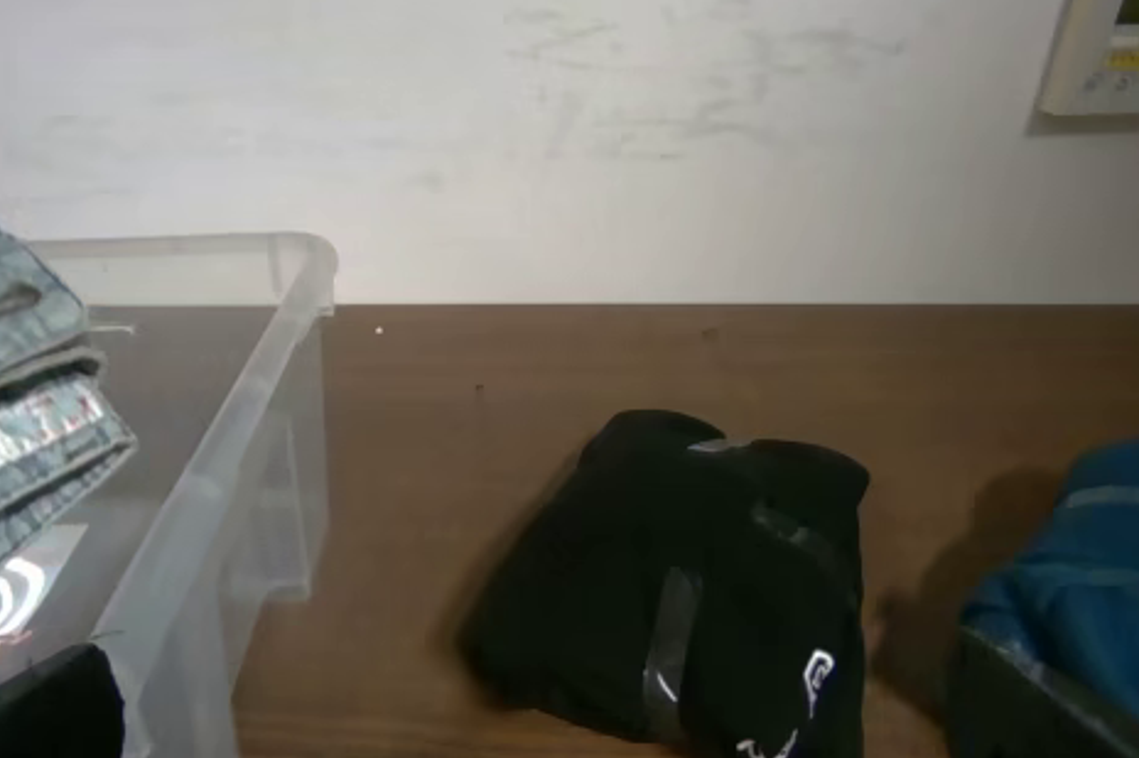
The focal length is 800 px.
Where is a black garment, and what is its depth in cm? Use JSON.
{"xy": [735, 513], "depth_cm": 30.8}
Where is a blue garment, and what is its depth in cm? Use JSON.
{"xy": [1137, 597], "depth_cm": 26.6}
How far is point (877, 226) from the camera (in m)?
0.60
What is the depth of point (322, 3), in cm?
53.3
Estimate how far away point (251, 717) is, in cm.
29.7
